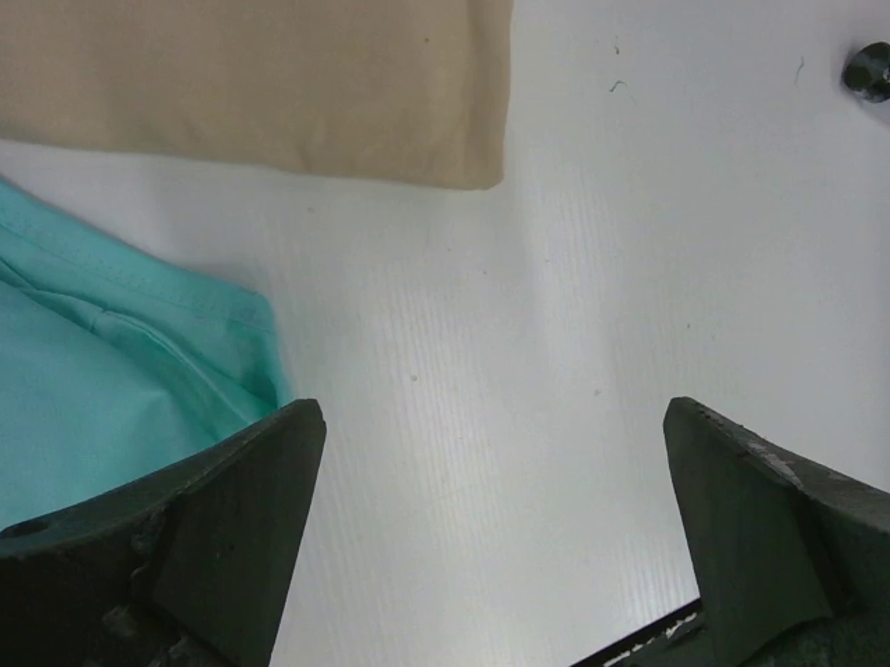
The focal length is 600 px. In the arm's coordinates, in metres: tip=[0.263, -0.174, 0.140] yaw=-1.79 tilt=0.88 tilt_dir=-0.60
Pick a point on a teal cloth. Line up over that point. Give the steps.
Teal cloth: pixel (91, 364)
Where the gripper would land: (374, 356)
Offset right in the picture ≈ -0.103 m
Offset up in the picture ≈ 0.006 m
Picture right, in the arm's axes = (cos(yaw), sin(yaw)) = (cos(-1.79), sin(-1.79)) = (-0.217, -0.976)
Picture up, in the arm's axes = (-sin(yaw), cos(yaw)) = (0.976, -0.217)
Move = offset right × picture right + offset up × picture up = -0.103 × (-0.217, -0.976) + 0.006 × (0.976, -0.217) = (0.028, 0.099) m
Goal = tip + move = (0.263, -0.174) + (0.028, 0.099) = (0.291, -0.075) m
Distance to move = √(0.028² + 0.099²) = 0.103 m
Lined up already (within 0.02 m)? 0.103 ≥ 0.02, so no
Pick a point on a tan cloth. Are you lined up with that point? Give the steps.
Tan cloth: pixel (320, 86)
Where the gripper would land: (374, 356)
Offset right in the picture ≈ -0.024 m
Offset up in the picture ≈ 0.107 m
Picture right, in the arm's axes = (cos(yaw), sin(yaw)) = (cos(-1.79), sin(-1.79)) = (-0.217, -0.976)
Picture up, in the arm's axes = (-sin(yaw), cos(yaw)) = (0.976, -0.217)
Move = offset right × picture right + offset up × picture up = -0.024 × (-0.217, -0.976) + 0.107 × (0.976, -0.217) = (0.110, 0.000) m
Goal = tip + move = (0.263, -0.174) + (0.110, 0.000) = (0.373, -0.174) m
Distance to move = √(0.110² + 0.000²) = 0.110 m
Lined up (within 0.02 m)? 0.110 ≥ 0.02, so no
